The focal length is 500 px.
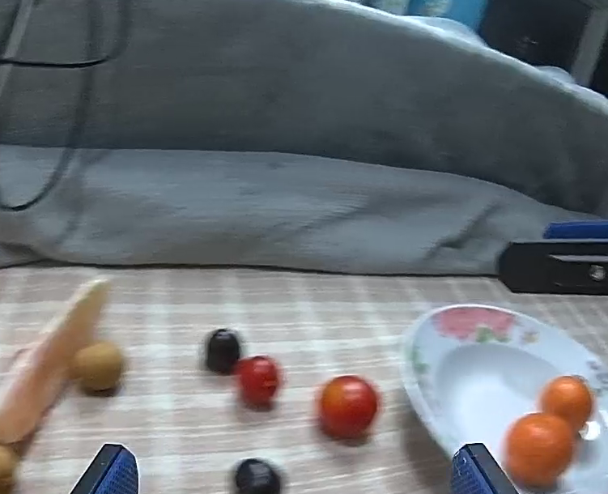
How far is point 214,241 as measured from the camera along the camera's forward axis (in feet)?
1.101

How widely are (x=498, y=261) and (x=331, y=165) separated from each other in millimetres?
231

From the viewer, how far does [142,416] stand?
22.1 centimetres

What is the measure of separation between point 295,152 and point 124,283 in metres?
0.165

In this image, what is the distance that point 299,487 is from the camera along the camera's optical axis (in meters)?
0.207

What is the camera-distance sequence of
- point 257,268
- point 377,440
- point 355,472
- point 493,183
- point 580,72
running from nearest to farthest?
point 355,472, point 377,440, point 257,268, point 493,183, point 580,72

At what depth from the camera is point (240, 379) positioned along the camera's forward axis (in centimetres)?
24.0

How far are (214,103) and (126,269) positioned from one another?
5.24 inches

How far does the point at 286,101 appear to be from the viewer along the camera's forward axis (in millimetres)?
363

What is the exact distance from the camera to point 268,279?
35.3cm

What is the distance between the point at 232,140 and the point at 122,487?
301mm

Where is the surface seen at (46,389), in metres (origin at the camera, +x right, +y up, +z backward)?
(-0.121, -0.064, -0.204)

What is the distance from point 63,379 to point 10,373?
38mm

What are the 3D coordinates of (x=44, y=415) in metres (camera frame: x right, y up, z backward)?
(-0.124, -0.077, -0.204)

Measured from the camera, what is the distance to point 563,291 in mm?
148

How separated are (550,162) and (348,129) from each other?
232 mm

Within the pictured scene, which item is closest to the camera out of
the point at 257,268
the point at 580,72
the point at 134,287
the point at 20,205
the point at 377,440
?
the point at 377,440

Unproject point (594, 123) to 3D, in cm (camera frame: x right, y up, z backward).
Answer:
(30.7, 14.2, -45.7)

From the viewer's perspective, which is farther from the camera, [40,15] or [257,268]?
[257,268]

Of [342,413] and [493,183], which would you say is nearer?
[342,413]

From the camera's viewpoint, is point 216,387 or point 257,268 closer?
point 216,387

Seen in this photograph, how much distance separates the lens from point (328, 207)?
37.3 cm

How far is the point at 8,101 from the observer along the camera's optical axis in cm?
29.4
